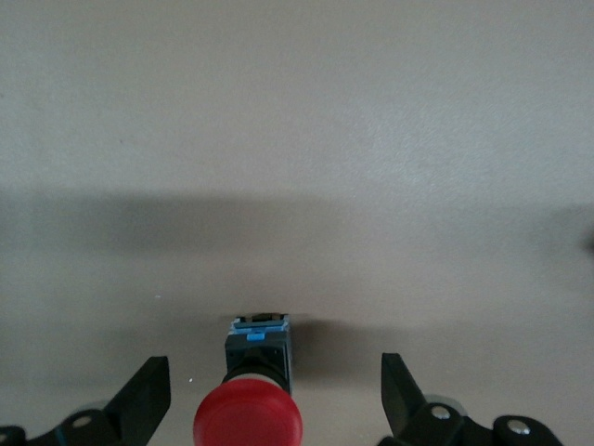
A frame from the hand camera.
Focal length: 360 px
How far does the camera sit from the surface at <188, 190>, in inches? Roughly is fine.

8 inches

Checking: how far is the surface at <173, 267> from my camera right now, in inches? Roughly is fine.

8 inches

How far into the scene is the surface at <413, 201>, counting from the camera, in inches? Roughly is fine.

8 inches

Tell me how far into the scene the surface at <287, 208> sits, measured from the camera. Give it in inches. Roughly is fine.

8 inches

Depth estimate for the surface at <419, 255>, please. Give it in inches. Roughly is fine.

8 inches

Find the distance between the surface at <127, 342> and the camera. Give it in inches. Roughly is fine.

8 inches

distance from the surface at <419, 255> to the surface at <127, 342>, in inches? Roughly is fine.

7 inches

